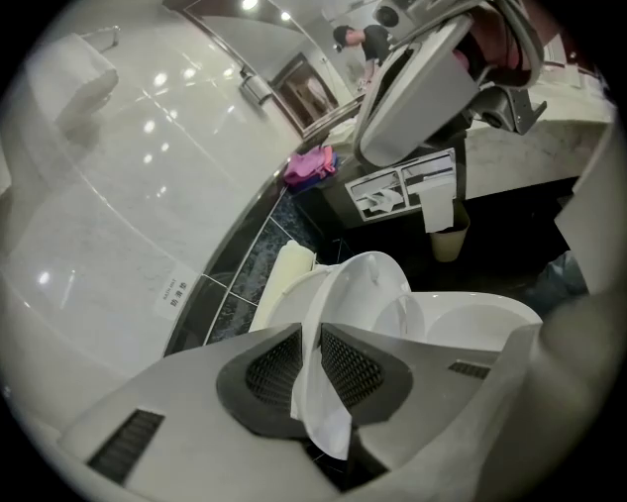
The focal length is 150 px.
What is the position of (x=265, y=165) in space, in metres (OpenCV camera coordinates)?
(-0.148, -0.267, 0.420)

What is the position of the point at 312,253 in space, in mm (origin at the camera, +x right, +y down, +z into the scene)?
(-3, 8, 390)

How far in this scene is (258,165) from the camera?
0.394 m

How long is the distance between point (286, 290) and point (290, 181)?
403mm

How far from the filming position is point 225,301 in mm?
279

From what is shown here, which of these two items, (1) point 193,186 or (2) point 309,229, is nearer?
(1) point 193,186

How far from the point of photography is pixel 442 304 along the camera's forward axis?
36.5 cm

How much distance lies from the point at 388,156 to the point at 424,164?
368 mm

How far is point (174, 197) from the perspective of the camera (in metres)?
0.217

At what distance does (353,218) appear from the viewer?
51.2 cm

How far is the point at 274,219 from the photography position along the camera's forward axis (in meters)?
0.425

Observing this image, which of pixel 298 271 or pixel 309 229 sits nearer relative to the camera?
pixel 298 271

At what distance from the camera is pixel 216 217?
28.7 cm

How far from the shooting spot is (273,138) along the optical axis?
461mm

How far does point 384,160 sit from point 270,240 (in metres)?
0.366

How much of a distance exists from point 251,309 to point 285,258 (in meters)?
0.146

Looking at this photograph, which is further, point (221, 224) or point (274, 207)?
point (274, 207)

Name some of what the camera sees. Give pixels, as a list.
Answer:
- bowl [481,329]
